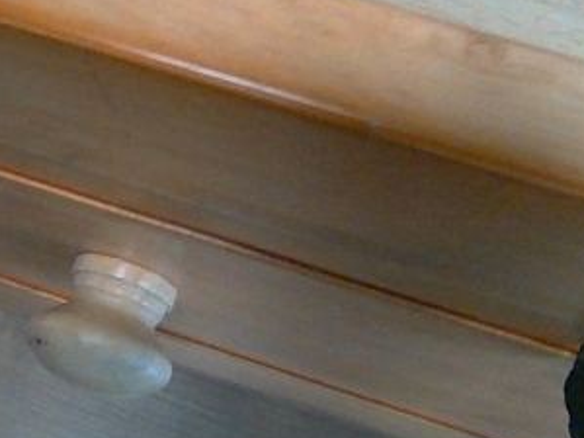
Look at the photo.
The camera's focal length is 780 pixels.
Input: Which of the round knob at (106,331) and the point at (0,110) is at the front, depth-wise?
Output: the point at (0,110)
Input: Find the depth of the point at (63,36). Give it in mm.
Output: 67 mm
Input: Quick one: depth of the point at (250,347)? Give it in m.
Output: 0.14 m
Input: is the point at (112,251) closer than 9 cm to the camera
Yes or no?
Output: no
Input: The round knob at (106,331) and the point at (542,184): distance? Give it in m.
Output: 0.06 m
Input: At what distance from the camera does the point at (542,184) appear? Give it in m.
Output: 0.07 m
